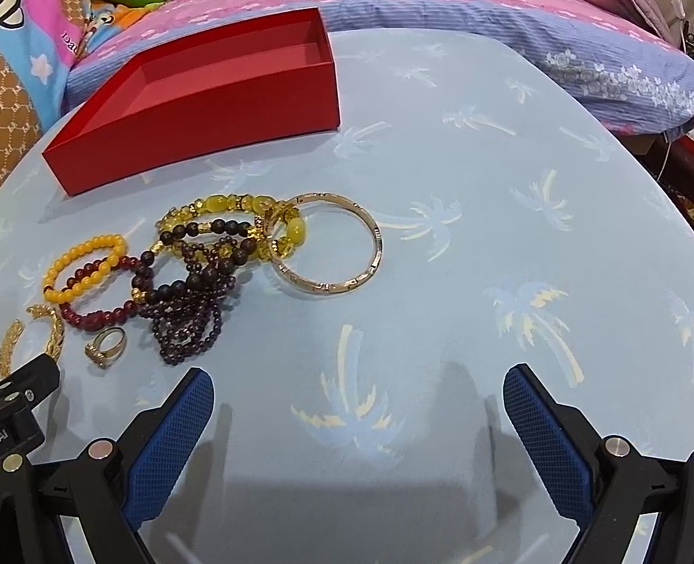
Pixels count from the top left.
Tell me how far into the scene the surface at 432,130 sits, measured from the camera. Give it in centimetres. 23.5 centimetres
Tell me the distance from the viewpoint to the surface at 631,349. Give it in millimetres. 129 millimetres
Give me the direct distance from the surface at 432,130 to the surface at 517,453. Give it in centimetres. 20.8 centimetres
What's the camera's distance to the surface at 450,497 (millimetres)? 109 millimetres
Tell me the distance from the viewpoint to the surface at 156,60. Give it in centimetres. 35.6 centimetres
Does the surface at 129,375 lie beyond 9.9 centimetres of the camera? Yes
